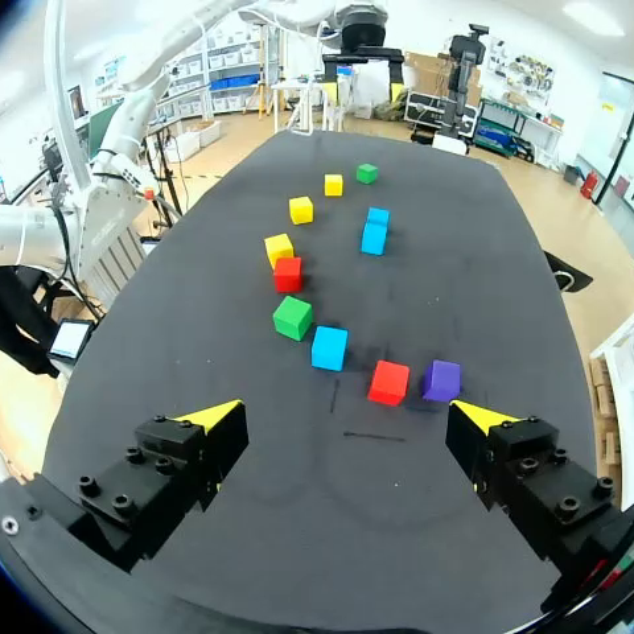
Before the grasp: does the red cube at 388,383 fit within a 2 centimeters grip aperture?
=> No
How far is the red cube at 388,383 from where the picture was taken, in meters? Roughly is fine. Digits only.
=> 0.24
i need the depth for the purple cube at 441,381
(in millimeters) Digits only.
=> 243
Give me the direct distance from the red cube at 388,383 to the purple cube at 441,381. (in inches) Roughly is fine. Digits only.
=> 2
